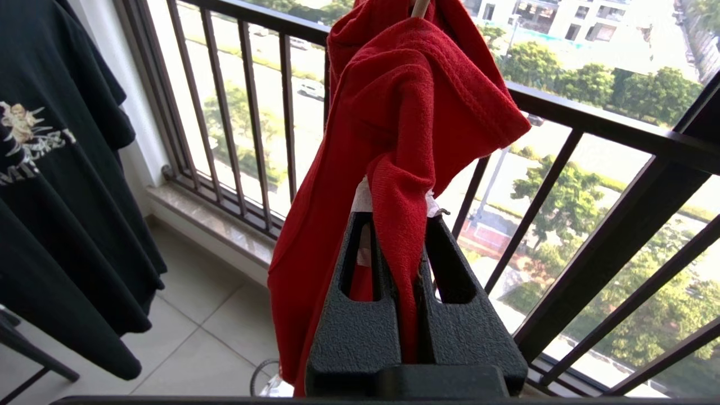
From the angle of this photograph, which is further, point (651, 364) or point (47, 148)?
point (651, 364)

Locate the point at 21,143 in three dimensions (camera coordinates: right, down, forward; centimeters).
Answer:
(-51.2, -9.4, 54.0)

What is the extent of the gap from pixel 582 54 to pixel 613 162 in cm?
20.2

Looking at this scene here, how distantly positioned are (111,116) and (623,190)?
3.278ft

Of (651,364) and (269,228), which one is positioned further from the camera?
(269,228)

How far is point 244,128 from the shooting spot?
1.25 metres

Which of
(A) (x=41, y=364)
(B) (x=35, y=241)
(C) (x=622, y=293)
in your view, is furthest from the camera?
(A) (x=41, y=364)

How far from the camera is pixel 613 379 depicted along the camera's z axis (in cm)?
90.1

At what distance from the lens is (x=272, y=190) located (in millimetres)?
1357

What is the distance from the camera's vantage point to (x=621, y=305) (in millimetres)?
766

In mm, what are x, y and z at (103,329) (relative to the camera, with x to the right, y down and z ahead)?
(-490, 236, 684)

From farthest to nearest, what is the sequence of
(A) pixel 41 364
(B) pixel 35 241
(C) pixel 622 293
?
(A) pixel 41 364 → (C) pixel 622 293 → (B) pixel 35 241

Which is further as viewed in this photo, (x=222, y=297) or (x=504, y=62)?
(x=222, y=297)

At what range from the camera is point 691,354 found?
732mm

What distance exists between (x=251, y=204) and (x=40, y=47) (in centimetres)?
90.5

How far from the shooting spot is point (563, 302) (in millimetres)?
826

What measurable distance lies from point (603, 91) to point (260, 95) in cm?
90.2

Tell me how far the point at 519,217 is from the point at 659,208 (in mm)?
274

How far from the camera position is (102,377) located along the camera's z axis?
4.100ft

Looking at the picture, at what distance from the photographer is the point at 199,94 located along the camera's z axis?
1260 millimetres

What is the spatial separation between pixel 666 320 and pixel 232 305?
53.66 inches

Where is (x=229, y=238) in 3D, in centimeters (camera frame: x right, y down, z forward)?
(-50.3, 12.6, 138.0)

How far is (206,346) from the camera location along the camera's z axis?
52.54 inches
